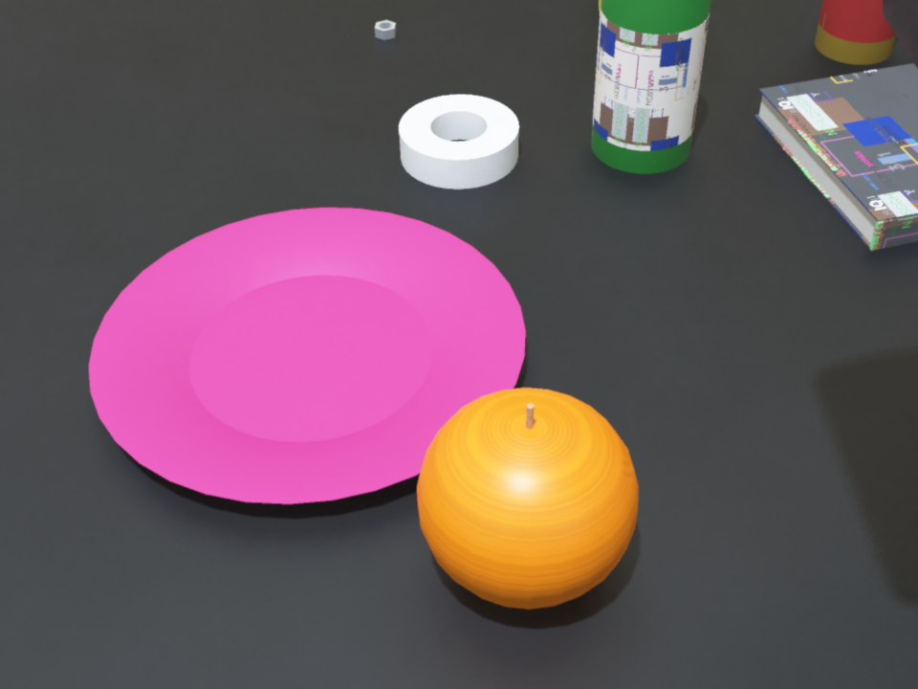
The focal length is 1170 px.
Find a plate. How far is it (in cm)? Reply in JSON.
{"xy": [302, 353], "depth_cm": 53.9}
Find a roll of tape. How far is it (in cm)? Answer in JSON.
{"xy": [459, 157], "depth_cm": 62.8}
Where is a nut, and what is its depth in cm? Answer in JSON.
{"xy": [385, 30], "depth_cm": 75.9}
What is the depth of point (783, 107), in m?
0.661
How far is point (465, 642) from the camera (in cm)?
42.9
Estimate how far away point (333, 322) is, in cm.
55.4
